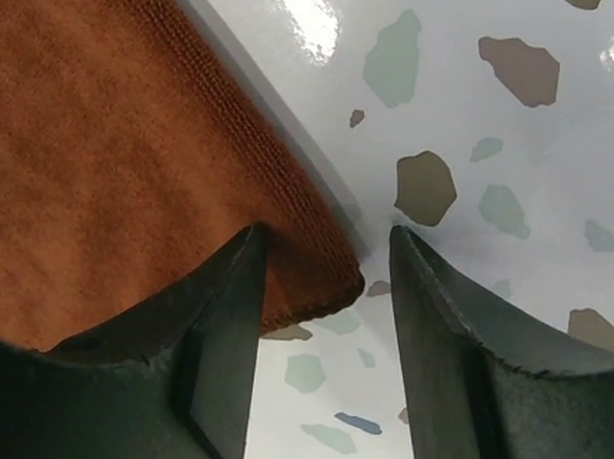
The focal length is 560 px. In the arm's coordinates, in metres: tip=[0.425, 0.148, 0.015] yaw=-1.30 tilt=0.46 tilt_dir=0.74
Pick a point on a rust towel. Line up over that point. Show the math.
Rust towel: at (64, 148)
Spot straight below the gripper: (327, 235)
Gap right in the picture ≈ -0.075 m
Gap up in the picture ≈ 0.019 m
Picture right, in the arm's axes = (cos(yaw), sin(yaw)) = (cos(-1.30), sin(-1.30)) = (0.267, -0.964)
Picture up, in the arm's axes = (-sin(yaw), cos(yaw)) = (0.964, 0.267)
Move = gap right × picture right + gap up × picture up = -0.075 × (0.267, -0.964) + 0.019 × (0.964, 0.267) = (-0.002, 0.077) m
New position = tip + move = (0.425, 0.148) + (-0.002, 0.077) = (0.423, 0.225) m
Distance to move = √((-0.002)² + 0.077²) = 0.077 m
Lined up before the move (within 0.02 m)? 0.077 ≥ 0.02, so no
